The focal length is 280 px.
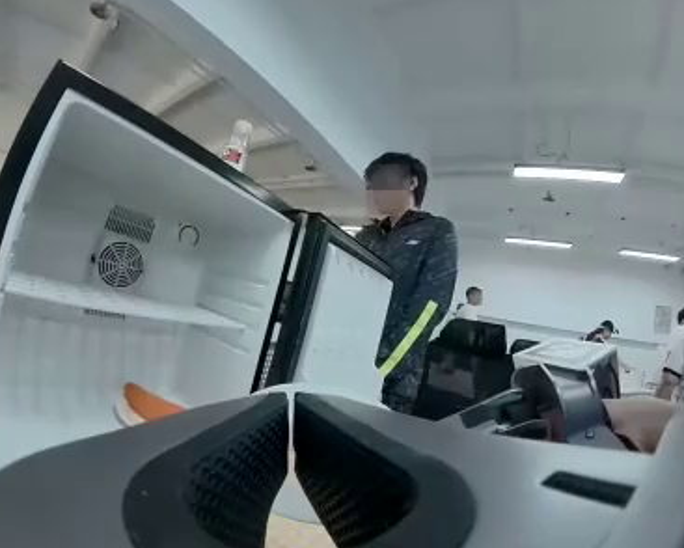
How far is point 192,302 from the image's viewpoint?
0.544m

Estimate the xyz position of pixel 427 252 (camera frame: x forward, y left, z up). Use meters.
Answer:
(0.930, -0.282, 0.068)

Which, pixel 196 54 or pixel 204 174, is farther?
pixel 196 54

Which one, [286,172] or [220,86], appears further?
[286,172]

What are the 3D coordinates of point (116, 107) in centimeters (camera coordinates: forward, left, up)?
(19.7, 21.9, 16.8)

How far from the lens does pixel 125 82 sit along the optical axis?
2.727 metres

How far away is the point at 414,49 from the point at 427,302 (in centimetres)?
296.0

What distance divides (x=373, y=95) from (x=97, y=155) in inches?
113.15

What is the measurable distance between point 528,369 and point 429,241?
777 millimetres

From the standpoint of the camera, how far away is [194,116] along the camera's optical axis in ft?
11.946

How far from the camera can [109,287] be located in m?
0.381

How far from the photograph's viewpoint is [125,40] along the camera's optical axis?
2034 millimetres

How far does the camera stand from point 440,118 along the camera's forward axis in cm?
346.1

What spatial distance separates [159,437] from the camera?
0.212 feet

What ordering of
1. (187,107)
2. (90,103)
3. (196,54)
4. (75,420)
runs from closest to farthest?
(90,103) → (75,420) → (196,54) → (187,107)

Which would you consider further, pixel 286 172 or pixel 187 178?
pixel 286 172

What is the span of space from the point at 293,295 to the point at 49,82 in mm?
432

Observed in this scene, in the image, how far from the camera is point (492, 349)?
1436mm

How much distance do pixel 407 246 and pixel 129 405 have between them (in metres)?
0.879

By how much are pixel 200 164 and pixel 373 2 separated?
2968 millimetres

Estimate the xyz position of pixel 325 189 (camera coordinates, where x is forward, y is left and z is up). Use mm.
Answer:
(4764, 265, 1470)

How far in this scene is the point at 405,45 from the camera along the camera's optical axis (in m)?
2.453

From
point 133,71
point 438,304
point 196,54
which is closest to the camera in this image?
point 438,304
